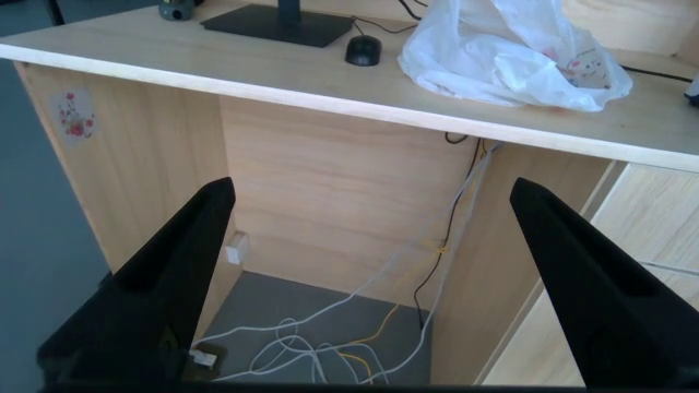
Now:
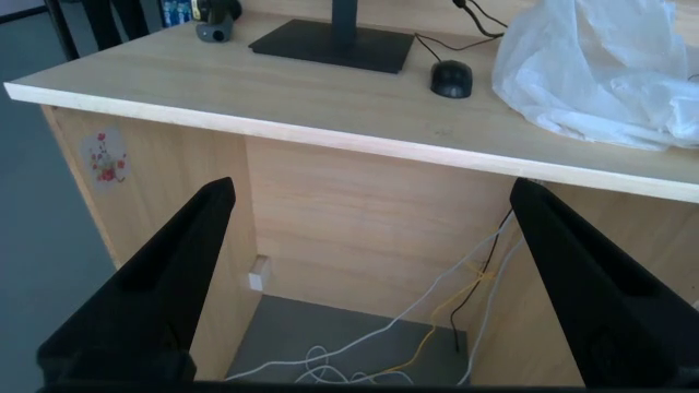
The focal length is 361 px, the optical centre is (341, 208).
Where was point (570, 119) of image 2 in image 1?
[441, 79]
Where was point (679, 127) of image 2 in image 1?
[514, 82]
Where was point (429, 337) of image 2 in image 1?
[392, 314]
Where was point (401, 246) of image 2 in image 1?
[366, 223]
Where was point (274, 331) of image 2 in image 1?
[249, 302]
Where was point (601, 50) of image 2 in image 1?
[509, 32]
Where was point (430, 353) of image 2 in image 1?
[394, 328]
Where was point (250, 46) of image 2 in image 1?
[202, 23]
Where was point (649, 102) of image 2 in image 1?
[489, 60]
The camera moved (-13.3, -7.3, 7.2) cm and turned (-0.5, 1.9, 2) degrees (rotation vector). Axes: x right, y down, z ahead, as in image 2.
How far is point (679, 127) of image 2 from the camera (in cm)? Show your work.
Same point in image 1: (514, 82)
Lens distortion: too large to triangulate
Estimated depth ≈ 31.4 cm
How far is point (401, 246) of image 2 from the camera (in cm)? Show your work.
Same point in image 1: (366, 223)
Lens distortion: small
Corrected for the turn = (366, 223) rotated by (0.5, -1.9, -2) degrees = (354, 219)
Parallax in x = 354 - 401 = -47 px
Pixels from centre = 354 - 341 = 13 px
Depth = (focal length * move right - pixels from centre * move ahead) / parallax = (361 * (-13.3) - 13 * 7.2) / (-47) = (-4801.3 - 93.6) / (-47) = -4894.9 / (-47) = 104.1 cm
